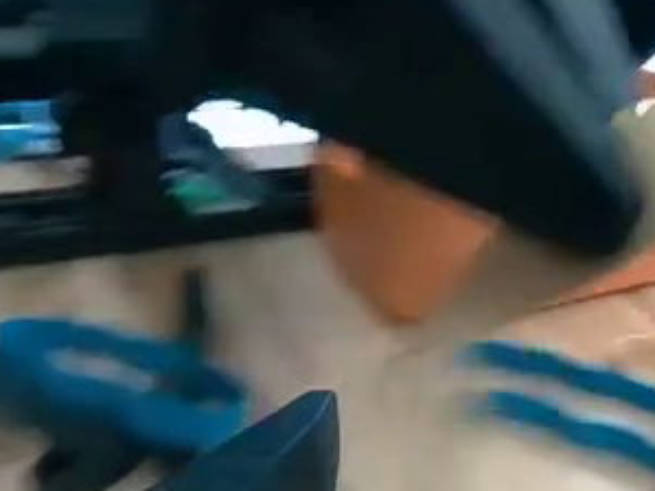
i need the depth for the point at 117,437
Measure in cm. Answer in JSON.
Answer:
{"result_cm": 30.5}
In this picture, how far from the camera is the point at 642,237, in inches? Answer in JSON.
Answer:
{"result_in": 3.1}
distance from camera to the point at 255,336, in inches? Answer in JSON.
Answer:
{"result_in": 15.9}
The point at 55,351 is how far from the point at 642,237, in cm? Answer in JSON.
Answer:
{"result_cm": 34.9}
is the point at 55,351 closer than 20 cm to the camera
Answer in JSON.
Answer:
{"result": false}
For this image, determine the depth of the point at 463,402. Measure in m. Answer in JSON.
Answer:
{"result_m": 0.344}
